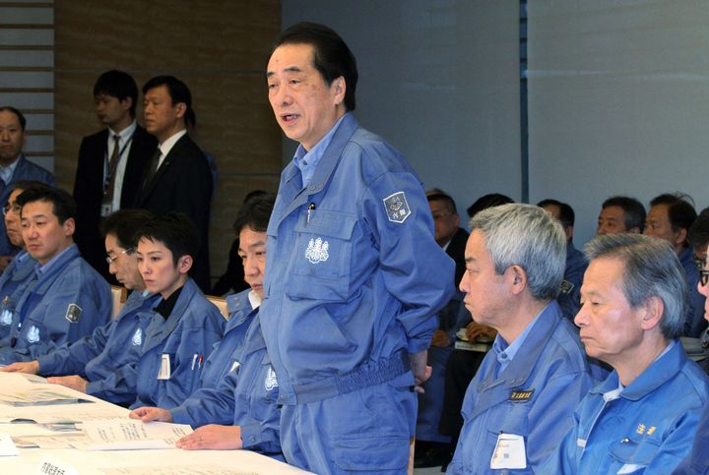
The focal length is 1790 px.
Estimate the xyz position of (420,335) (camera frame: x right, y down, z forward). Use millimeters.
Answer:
(148, 219, 3985)

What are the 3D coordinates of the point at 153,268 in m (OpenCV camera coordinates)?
(-0.68, 0.11, 6.04)

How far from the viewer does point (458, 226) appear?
9.23 meters

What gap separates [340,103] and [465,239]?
4.85 meters

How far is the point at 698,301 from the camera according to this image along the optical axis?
6731 mm

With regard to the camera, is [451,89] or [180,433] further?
[451,89]

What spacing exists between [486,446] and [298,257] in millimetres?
581

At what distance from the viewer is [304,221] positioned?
3922 mm

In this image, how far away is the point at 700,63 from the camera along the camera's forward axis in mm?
7932

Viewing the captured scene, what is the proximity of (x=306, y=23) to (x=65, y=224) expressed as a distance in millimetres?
3778

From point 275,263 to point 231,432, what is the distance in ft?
1.40

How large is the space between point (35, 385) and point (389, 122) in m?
5.79

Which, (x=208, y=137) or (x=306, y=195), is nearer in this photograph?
(x=306, y=195)

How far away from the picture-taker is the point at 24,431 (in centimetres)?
430

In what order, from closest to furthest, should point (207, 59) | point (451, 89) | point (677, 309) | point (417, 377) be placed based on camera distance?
point (677, 309) < point (417, 377) < point (451, 89) < point (207, 59)

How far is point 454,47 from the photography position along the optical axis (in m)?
10.3

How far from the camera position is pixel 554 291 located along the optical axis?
3873 mm

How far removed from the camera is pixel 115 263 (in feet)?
22.3

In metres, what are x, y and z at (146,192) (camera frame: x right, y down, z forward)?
(-1.05, -0.23, 9.00)

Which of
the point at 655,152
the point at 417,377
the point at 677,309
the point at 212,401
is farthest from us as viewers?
the point at 655,152

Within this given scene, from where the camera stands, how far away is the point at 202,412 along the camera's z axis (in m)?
4.88

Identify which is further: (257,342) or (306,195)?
(257,342)

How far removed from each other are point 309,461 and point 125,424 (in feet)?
2.77
